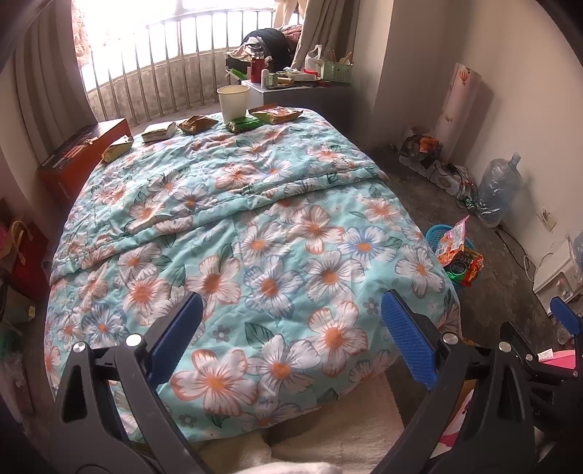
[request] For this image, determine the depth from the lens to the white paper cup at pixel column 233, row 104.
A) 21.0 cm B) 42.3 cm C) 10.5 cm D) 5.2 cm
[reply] B
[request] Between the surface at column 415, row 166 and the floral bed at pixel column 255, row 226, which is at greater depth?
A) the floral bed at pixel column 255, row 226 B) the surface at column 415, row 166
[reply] B
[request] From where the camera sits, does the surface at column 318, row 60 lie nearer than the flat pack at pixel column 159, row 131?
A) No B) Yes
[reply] A
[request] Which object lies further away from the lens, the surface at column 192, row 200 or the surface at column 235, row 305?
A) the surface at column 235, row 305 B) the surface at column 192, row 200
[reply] B
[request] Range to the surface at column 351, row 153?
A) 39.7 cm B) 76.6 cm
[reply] A
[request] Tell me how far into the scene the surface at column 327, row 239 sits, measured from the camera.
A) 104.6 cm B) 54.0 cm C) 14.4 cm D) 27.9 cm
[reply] D
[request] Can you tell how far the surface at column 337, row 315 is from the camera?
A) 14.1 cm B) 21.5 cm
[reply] B
